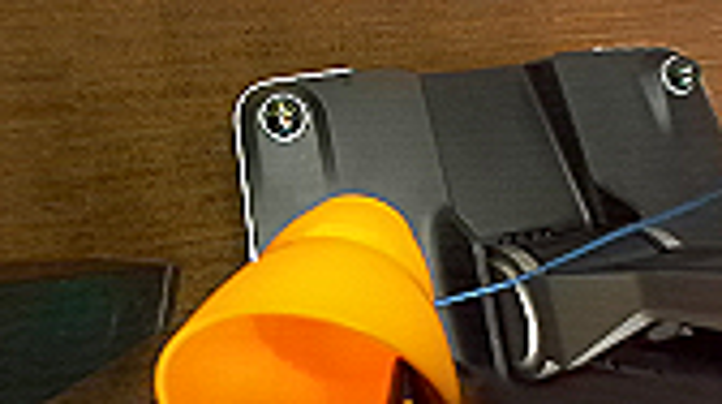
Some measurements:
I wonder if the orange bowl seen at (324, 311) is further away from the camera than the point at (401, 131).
No

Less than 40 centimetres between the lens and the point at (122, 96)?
No

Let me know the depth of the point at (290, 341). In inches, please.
5.4 inches

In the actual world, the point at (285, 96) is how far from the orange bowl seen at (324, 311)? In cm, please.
39.5 centimetres

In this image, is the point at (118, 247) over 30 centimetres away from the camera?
Yes

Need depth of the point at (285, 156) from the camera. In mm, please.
437 millimetres

